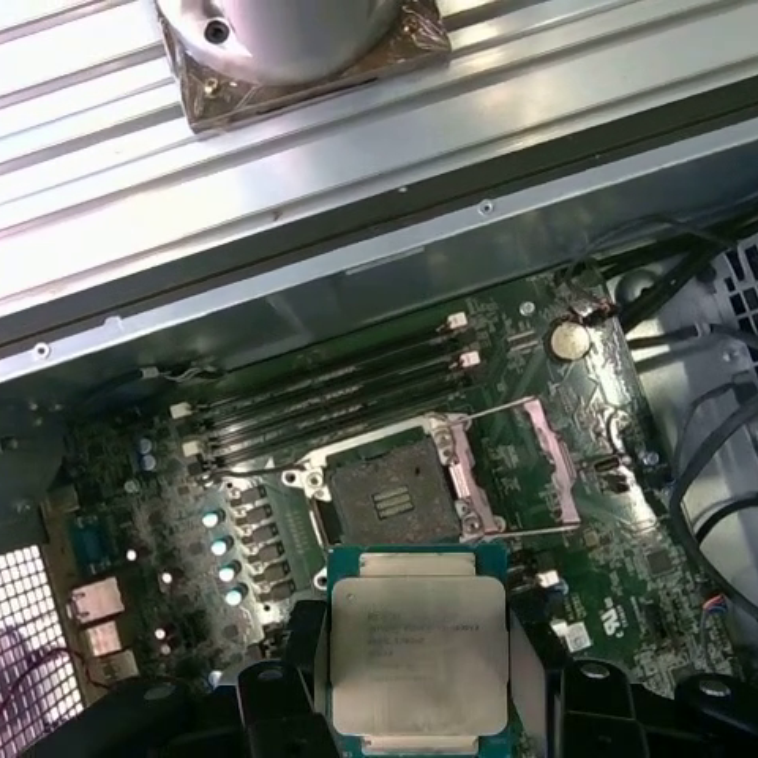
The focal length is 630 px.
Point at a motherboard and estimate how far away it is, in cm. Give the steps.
Pixel: (283, 477)
Endpoints: (82, 638), (666, 465)
Apparent span = √((666 - 82)² + (638 - 465)²) = 609 px
Actual span ≈ 30.2 cm
Distance from the camera = focal length · actual span / apparent span = 630 · 30.2 / 609 = 31.2 cm
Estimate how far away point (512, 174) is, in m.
0.18
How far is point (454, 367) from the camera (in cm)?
32.5
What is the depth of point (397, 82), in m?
0.37
